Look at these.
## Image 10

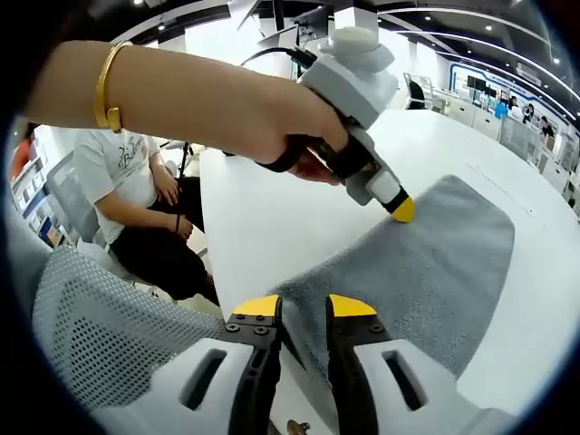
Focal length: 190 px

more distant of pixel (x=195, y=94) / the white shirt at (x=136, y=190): The white shirt at (x=136, y=190).
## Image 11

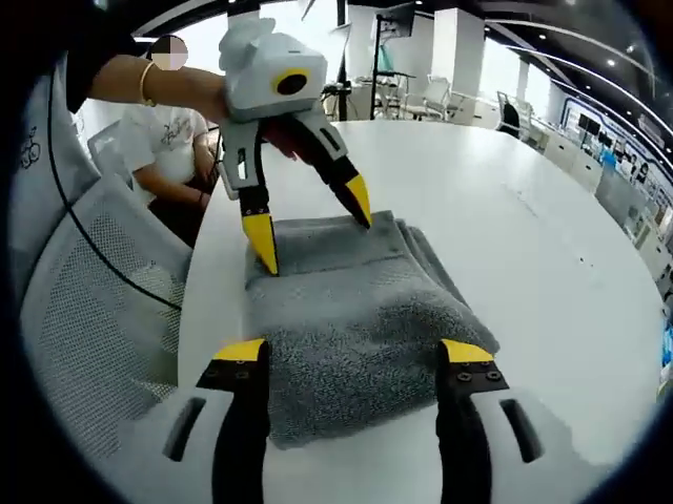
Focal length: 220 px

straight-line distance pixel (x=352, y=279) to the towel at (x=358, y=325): 4.6 centimetres.
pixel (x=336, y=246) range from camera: 20.8 centimetres.
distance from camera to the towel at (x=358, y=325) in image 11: 14.3 centimetres.
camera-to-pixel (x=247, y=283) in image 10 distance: 18.9 centimetres.
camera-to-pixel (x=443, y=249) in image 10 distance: 18.2 centimetres.
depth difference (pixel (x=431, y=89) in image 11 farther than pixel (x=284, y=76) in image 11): 245.1 centimetres.
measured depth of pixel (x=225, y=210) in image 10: 28.3 centimetres.
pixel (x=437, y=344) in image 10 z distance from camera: 10.6 centimetres.
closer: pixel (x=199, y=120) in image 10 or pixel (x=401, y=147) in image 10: Pixel (x=199, y=120) in image 10.
